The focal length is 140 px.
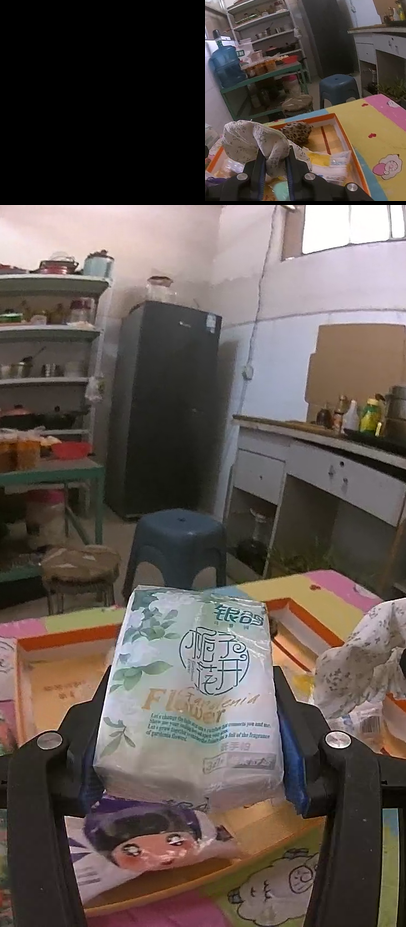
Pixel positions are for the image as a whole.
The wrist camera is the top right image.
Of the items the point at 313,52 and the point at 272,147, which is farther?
the point at 313,52

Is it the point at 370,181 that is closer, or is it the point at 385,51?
the point at 370,181

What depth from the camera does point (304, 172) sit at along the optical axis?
0.080m

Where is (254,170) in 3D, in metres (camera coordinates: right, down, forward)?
(-0.031, 0.045, 0.076)

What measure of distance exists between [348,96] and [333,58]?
4.189 ft

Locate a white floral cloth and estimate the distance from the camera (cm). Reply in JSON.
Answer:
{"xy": [251, 140], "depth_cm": 10.8}

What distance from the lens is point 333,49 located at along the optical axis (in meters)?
2.109

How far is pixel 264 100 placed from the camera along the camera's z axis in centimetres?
193.3

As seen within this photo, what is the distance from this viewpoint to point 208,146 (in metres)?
0.135

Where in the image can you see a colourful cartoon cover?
(398,154)

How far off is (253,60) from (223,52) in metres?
0.512

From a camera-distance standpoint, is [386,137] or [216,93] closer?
[386,137]

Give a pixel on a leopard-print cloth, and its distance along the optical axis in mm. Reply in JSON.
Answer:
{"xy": [297, 131], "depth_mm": 278}

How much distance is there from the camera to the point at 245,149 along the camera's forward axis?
115mm

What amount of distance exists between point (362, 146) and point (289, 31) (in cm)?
228.1

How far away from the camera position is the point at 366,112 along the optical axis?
0.372m

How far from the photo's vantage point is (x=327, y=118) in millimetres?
345

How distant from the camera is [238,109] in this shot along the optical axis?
4.986 ft

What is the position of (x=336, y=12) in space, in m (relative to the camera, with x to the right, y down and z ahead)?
(0.565, -1.385, 1.873)

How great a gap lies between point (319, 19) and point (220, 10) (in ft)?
5.423
